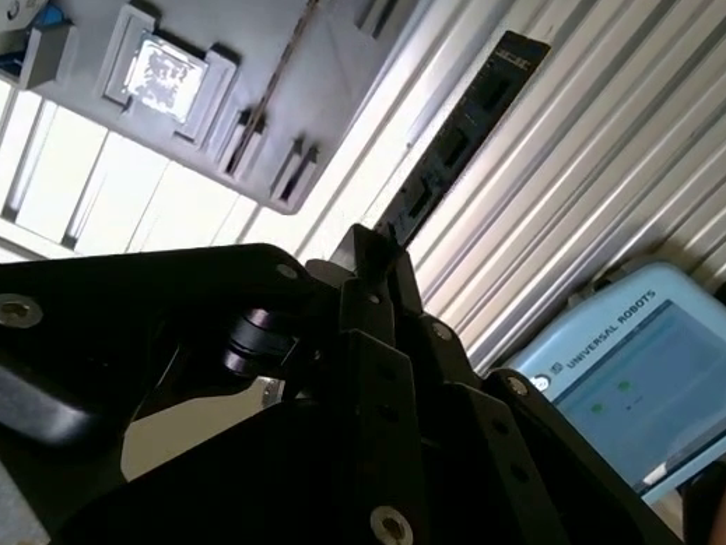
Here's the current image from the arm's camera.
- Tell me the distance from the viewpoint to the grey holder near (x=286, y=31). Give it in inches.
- Maybe 12.1 in.
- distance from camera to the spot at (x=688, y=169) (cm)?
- The spot at (x=688, y=169) sits about 37.6 cm away.
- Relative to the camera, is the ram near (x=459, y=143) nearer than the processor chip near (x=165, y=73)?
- yes
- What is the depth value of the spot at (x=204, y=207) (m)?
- Close to 0.364 m.
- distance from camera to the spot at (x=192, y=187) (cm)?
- The depth is 35.6 cm.
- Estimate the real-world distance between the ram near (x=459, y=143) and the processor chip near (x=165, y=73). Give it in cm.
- Straight line: 22.8 cm.
